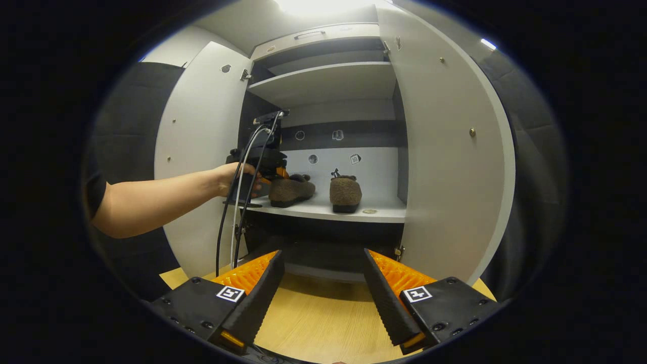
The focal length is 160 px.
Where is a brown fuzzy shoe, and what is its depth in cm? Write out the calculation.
Pixel: (344, 186)
Endpoints: (329, 193), (361, 193)
Size in the image = 361 - 329 = 32 px
Physical size ~ 7.6 cm
Distance = focal length * physical size / size in the image = 160 * 7.6 / 32 = 38.0 cm
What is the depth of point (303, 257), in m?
0.45
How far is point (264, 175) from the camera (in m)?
0.39
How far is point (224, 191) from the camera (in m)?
0.28
